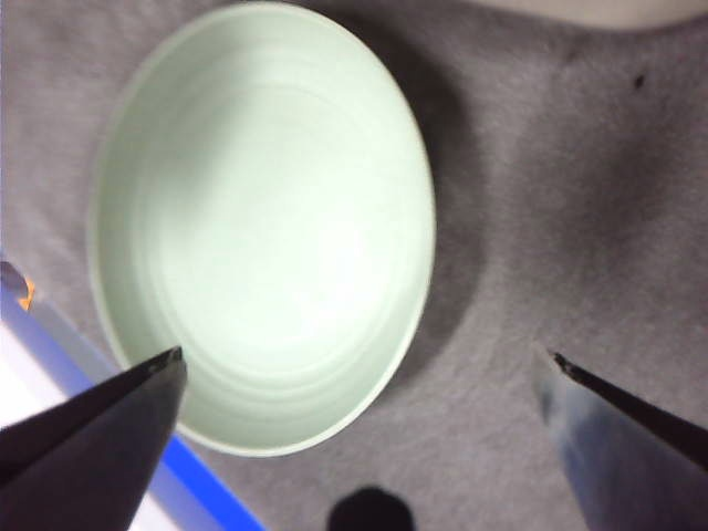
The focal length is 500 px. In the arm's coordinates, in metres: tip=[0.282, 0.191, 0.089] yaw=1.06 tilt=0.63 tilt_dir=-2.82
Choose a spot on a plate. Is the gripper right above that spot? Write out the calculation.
Plate: pixel (260, 222)
Spot straight below the gripper: (449, 335)
Gap right in the image ≈ -0.095 m
Gap up in the image ≈ 0.049 m
Image right, in the arm's axes = (cos(yaw), sin(yaw)) = (cos(1.06), sin(1.06)) = (0.489, 0.872)
Image up, in the arm's axes = (-sin(yaw), cos(yaw)) = (-0.872, 0.489)
Move = gap right × image right + gap up × image up = -0.095 × (0.489, 0.872) + 0.049 × (-0.872, 0.489) = (-0.089, -0.059) m
Goal = tip + move = (0.282, 0.191) + (-0.089, -0.059) = (0.193, 0.132) m
Length of the move = √((-0.089)² + (-0.059)²) = 0.107 m
Lined up (within 0.02 m)? 0.107 ≥ 0.02, so no
